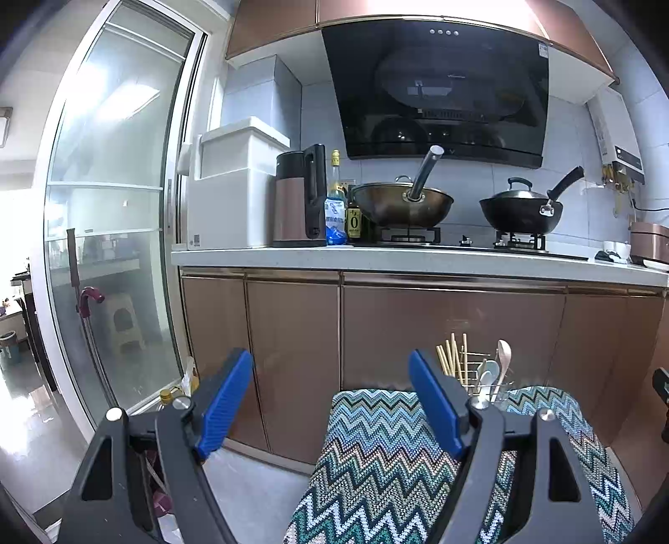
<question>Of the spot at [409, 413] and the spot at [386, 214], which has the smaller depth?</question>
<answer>the spot at [409, 413]</answer>
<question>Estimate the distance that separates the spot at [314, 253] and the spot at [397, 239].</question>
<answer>approximately 0.330 m</answer>
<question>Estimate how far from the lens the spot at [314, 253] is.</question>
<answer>approximately 0.576 m</answer>
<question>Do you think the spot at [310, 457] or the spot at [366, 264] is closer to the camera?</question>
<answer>the spot at [366, 264]</answer>
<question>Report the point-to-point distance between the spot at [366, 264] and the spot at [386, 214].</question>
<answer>approximately 0.263 m</answer>
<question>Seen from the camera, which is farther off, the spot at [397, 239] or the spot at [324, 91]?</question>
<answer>the spot at [324, 91]</answer>
